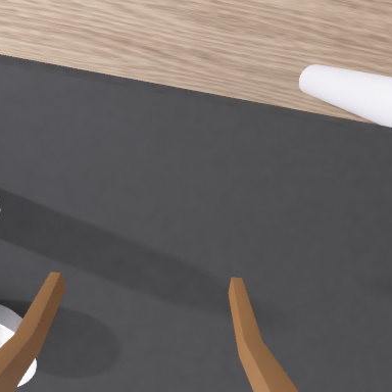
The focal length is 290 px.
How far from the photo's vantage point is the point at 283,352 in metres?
0.321

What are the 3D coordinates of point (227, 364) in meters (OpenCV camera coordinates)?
(0.035, 0.191, 0.329)

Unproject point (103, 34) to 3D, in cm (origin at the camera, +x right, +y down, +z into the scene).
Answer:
(-28.1, -49.0, 85.6)

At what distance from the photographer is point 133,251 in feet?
0.809

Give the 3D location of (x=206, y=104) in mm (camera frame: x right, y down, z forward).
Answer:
(7, -60, 191)

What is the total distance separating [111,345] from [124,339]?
1.8cm

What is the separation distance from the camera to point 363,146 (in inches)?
8.33

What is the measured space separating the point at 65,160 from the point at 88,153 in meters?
0.018

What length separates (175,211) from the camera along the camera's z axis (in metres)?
0.229

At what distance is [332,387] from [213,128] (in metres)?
0.350

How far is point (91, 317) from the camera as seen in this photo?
0.284 m

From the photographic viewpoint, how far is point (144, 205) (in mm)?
225

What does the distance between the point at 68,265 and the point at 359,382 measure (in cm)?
35.7

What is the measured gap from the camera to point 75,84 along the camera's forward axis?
0.180 m

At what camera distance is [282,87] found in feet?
3.156

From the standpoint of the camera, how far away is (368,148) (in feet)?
0.697

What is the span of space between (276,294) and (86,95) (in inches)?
9.29
